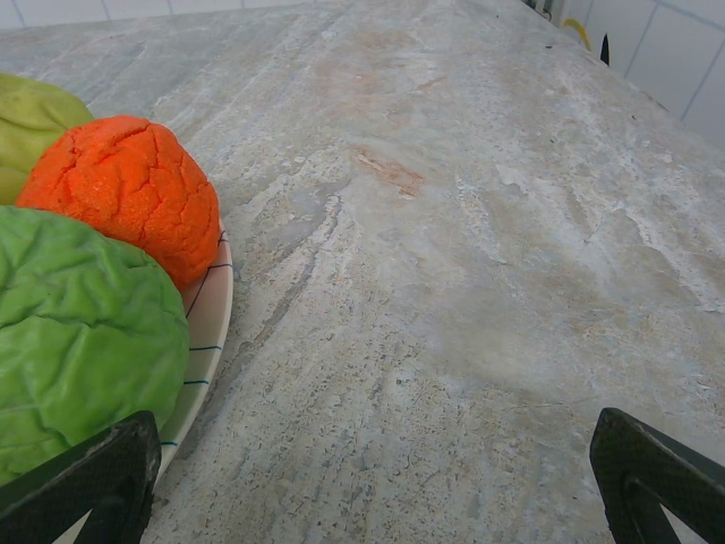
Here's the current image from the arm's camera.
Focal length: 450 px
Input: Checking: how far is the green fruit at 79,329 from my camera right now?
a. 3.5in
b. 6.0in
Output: a.
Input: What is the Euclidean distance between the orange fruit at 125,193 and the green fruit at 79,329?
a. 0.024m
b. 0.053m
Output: b.
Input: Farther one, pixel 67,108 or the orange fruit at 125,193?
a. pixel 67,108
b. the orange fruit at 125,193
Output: a.
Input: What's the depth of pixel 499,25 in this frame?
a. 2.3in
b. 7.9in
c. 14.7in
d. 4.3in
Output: c.
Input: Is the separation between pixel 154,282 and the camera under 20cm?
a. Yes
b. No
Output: a.
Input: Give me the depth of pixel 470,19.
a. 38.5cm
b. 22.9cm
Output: a.
